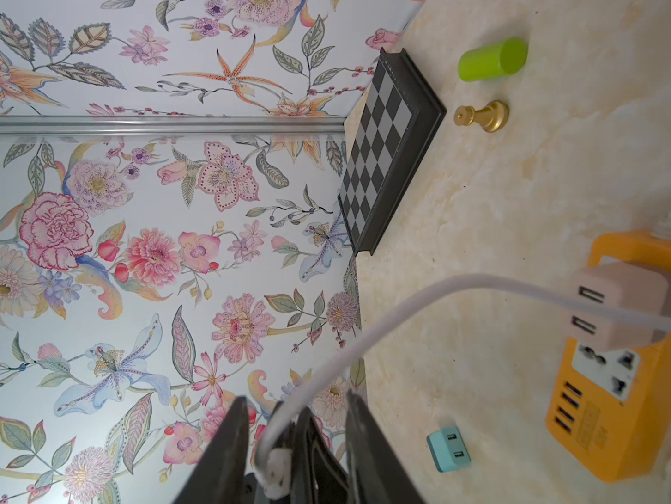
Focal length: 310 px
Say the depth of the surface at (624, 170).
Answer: 24.4 centimeters
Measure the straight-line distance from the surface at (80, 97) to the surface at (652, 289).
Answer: 84.2 centimeters
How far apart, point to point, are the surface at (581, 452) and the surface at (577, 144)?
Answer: 21.7 centimeters
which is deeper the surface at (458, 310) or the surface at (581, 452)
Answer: the surface at (458, 310)
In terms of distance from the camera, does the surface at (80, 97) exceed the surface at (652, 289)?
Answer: yep
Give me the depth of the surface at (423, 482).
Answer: 53.4 centimeters
